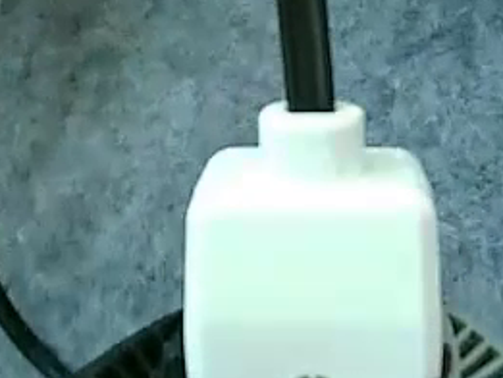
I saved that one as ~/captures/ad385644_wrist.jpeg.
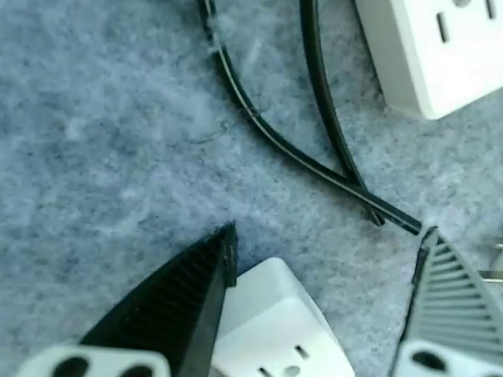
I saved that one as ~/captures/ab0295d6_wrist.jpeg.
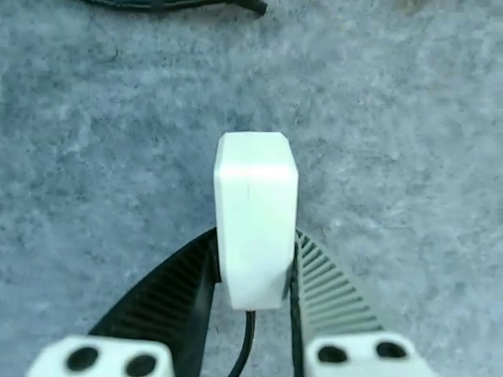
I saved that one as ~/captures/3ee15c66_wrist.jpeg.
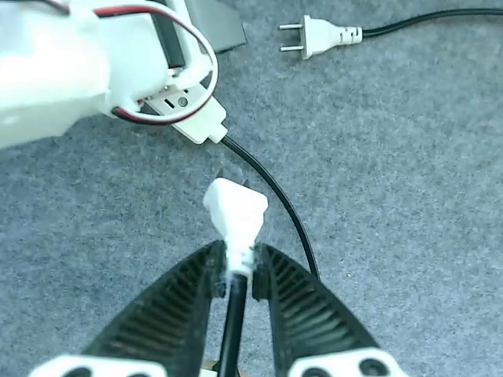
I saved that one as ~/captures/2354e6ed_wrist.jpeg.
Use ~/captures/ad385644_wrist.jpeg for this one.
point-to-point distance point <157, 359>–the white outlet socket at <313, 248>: 0.03 m
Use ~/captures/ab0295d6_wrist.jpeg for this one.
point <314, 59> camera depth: 0.09 m
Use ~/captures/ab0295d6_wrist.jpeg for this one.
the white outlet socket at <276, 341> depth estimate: 0.10 m
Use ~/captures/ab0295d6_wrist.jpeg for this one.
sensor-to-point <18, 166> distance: 0.10 m
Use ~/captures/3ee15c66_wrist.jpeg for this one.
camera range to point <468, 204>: 0.13 m
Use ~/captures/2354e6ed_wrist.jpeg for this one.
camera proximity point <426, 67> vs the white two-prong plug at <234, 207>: the white two-prong plug at <234, 207>
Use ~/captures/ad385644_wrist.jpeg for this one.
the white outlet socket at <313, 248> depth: 0.11 m
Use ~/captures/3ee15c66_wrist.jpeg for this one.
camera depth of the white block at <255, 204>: 0.10 m
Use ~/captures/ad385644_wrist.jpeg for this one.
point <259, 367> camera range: 0.11 m
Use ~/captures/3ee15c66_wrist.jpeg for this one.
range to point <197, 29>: 0.11 m
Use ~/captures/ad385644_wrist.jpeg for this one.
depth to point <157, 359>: 0.12 m
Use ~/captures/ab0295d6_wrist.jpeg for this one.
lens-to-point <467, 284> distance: 0.10 m
